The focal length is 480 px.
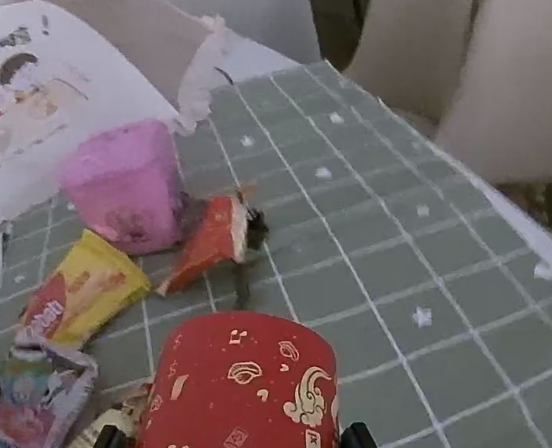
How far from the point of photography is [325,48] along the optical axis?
212.8 centimetres

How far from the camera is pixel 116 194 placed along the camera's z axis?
34.8cm

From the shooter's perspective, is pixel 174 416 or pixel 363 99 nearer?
pixel 174 416

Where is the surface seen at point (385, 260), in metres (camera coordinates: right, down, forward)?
(0.078, 0.024, 0.334)

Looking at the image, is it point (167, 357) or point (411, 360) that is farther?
point (411, 360)

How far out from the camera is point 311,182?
1.402 ft

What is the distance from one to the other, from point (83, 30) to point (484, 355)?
0.568m

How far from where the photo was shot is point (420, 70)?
1079mm

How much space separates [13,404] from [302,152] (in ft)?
1.117

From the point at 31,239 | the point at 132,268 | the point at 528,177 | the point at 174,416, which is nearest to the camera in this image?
the point at 174,416

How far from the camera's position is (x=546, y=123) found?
2.544ft

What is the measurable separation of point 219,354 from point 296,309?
0.205 m

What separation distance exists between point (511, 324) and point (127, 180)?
279 millimetres

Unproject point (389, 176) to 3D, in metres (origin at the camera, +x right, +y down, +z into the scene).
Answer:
(0.100, -0.044, 0.415)

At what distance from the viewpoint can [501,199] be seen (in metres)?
0.367

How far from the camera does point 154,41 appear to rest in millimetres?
711

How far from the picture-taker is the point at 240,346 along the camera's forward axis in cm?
11.4

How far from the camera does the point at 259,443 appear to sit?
0.307ft

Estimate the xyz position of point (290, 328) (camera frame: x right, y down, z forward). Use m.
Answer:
(0.004, 0.027, 0.121)

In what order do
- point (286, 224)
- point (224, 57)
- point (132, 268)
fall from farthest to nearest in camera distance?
point (224, 57), point (286, 224), point (132, 268)

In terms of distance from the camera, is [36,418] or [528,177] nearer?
[36,418]

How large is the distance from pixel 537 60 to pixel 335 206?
607mm

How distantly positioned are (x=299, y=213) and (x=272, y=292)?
3.53 inches
